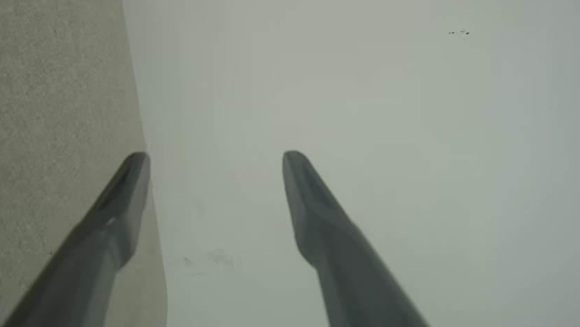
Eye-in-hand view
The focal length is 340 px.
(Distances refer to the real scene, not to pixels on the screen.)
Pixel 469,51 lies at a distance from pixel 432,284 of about 715 mm.
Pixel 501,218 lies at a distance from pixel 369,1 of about 676 mm.
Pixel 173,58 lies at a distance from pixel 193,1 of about 106 mm.
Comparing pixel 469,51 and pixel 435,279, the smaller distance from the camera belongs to pixel 469,51.
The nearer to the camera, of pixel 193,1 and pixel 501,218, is pixel 193,1.
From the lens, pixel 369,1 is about 566 mm away.
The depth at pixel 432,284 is 1096 mm.
